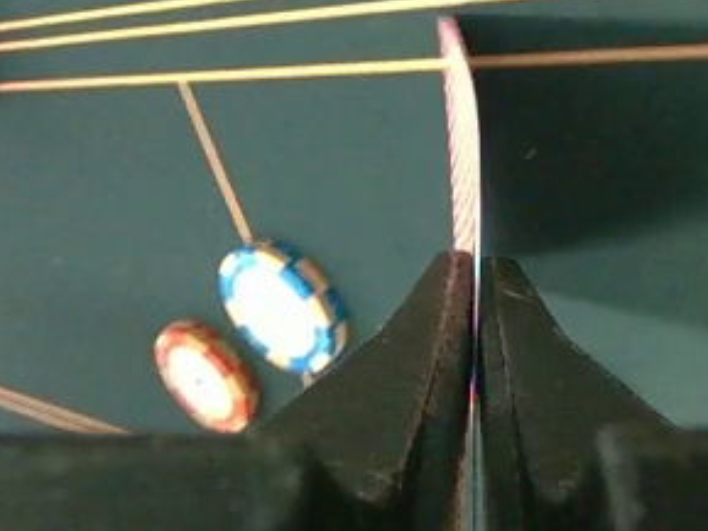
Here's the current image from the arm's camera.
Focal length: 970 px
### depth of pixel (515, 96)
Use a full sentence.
The range from the camera to pixel (515, 96) is 0.181m.

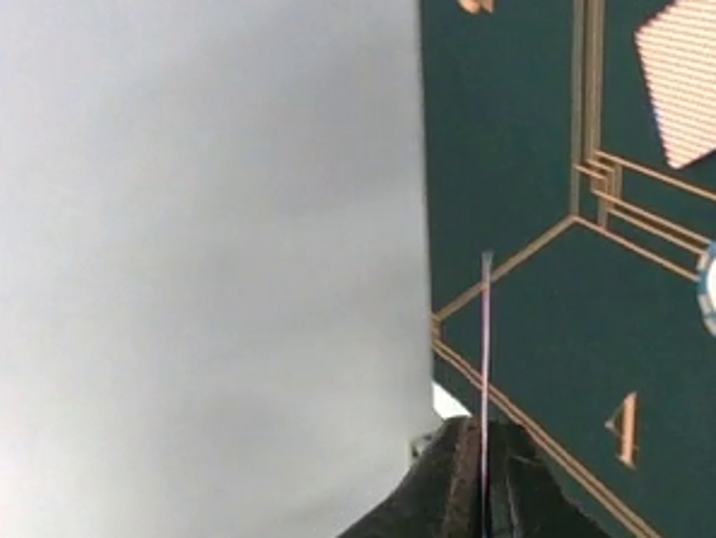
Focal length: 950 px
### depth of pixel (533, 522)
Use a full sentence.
The range from the camera to pixel (533, 522) is 0.096m.

